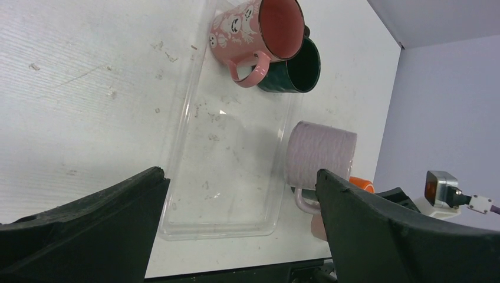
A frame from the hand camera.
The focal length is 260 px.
In image coordinates, the gripper lies on the following side of the pink ghost-patterned mug at 256,36: left.
Horizontally, the gripper falls on this side of the dark green mug at 296,72 in the photo: left
the dark green mug at 296,72 is the destination; in depth from the camera, the pink ghost-patterned mug at 256,36 goes farther
